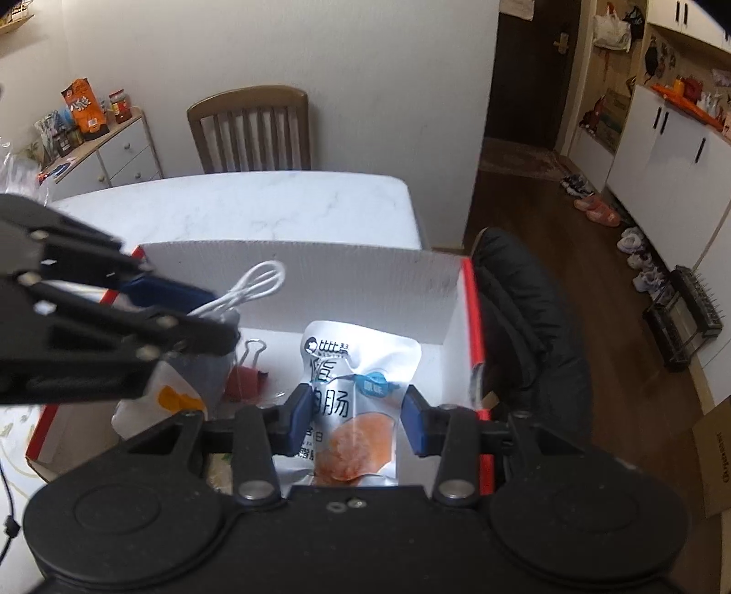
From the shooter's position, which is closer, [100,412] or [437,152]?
[100,412]

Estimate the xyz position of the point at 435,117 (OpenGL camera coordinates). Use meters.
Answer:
(0.266, 0.666, -1.008)

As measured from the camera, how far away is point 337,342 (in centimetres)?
16.1

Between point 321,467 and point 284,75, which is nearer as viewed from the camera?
point 321,467

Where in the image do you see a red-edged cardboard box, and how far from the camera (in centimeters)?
(297, 278), 27.0 centimeters

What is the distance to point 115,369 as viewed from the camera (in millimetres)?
84

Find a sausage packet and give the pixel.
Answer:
(352, 402)

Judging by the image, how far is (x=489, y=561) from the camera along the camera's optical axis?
0.037 meters

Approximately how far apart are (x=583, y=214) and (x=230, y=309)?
234.5 cm

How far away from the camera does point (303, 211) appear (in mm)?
462

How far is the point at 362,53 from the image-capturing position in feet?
2.797

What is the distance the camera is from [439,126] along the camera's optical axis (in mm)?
1034

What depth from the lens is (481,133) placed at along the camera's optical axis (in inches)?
40.58

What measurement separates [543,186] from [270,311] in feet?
7.789

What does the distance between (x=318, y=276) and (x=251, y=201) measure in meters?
0.294

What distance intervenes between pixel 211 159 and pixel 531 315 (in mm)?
1235

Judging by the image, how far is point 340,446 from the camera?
0.139 metres

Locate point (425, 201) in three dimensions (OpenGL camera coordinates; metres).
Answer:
(0.266, 0.438, -1.282)

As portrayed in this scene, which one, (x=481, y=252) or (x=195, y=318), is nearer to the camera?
(x=195, y=318)
